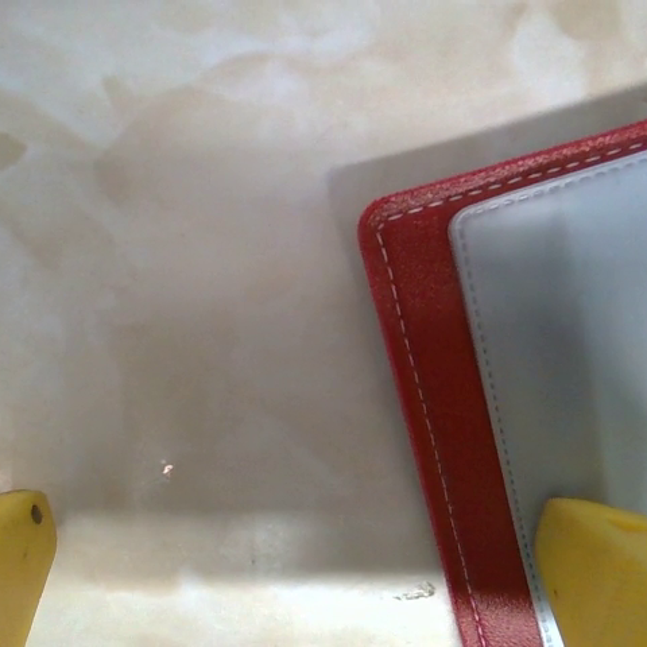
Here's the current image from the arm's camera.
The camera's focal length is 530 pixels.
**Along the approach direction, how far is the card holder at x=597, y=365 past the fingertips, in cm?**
0.8 cm

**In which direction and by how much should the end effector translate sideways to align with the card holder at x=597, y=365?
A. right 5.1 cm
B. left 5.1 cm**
A.

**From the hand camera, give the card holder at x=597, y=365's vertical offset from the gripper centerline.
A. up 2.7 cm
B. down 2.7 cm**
A.

